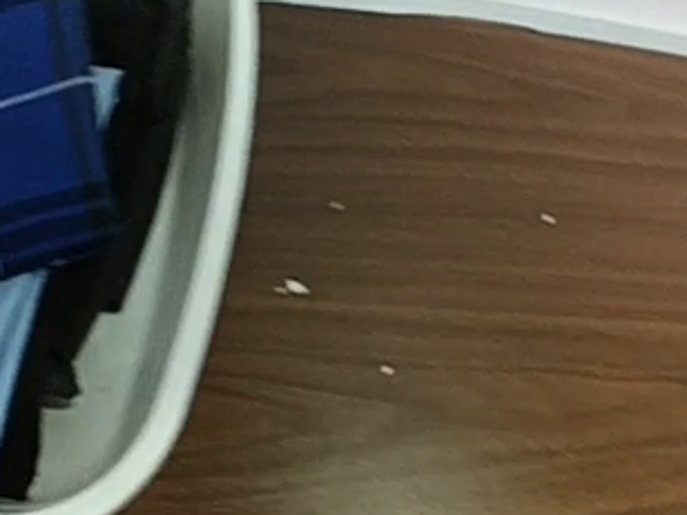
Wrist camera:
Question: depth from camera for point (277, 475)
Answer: Around 11.8 inches

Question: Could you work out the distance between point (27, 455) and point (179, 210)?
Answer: Around 5.2 inches

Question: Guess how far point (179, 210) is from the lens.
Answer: Around 13.2 inches

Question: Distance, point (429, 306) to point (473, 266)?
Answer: Around 1.3 inches

